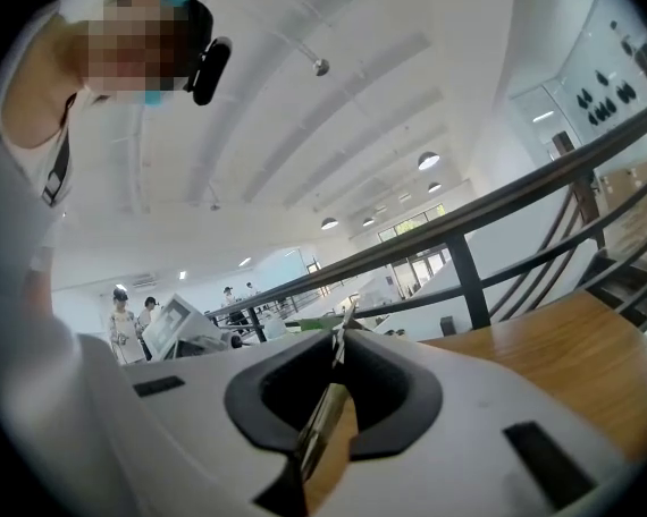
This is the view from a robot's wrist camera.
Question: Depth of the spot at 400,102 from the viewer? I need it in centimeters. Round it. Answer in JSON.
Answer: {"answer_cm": 272}

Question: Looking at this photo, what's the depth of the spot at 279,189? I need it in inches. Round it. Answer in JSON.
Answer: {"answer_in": 196}

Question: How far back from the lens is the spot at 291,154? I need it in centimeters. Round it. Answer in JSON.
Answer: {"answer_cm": 354}

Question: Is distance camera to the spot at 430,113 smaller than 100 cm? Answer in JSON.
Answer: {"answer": false}

